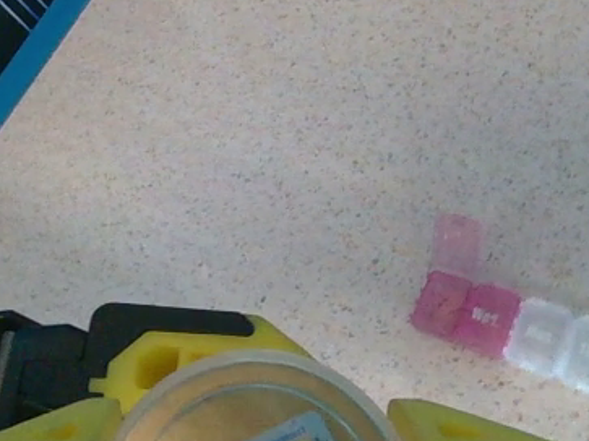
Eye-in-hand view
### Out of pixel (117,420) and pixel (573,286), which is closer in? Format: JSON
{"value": "pixel (117,420)"}

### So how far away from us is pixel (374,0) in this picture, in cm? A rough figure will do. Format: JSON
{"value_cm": 55}

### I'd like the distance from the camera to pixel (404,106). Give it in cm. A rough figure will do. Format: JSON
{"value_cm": 49}

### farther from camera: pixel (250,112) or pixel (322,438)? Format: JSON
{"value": "pixel (250,112)"}

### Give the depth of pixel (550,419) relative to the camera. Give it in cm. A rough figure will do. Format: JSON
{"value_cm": 37}

